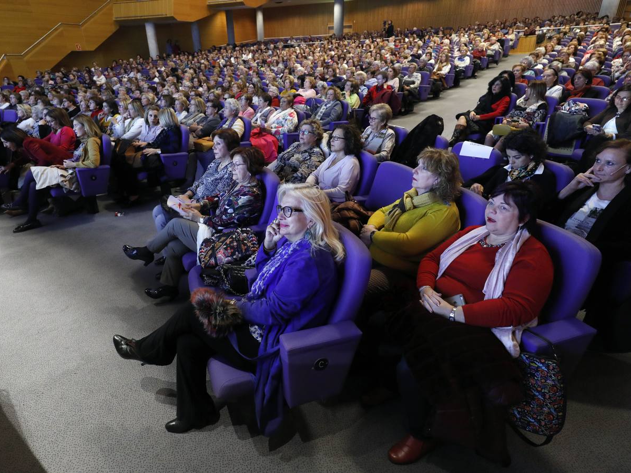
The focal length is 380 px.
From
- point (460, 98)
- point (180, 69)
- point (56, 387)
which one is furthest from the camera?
point (180, 69)

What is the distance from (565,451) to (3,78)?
17.7 meters

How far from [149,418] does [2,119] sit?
7.19 meters

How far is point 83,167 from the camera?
332cm

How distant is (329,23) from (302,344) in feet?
82.6

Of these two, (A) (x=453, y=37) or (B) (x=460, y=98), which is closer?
(B) (x=460, y=98)

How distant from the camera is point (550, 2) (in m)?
18.6

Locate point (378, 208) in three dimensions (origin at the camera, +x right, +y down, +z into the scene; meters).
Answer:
(0.41, -0.19, 2.54)

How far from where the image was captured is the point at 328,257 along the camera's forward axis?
1364mm

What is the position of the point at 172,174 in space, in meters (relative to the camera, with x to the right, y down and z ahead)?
(-1.49, -0.65, 3.80)

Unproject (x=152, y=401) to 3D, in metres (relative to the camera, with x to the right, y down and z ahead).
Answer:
(-0.74, 0.75, 1.65)

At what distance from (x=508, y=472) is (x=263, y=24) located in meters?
26.9

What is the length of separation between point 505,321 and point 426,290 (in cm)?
30

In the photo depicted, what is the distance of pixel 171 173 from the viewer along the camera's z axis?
3.79m

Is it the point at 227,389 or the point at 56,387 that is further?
the point at 56,387

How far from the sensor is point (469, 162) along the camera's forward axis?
103 inches

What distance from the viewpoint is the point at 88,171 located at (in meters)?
3.33

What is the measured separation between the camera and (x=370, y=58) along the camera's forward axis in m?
10.5

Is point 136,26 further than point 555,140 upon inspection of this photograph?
Yes

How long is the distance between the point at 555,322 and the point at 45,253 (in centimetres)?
346

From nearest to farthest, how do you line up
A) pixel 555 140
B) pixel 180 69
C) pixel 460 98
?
pixel 555 140
pixel 460 98
pixel 180 69

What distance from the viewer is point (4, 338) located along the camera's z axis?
202 centimetres

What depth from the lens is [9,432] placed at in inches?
58.8
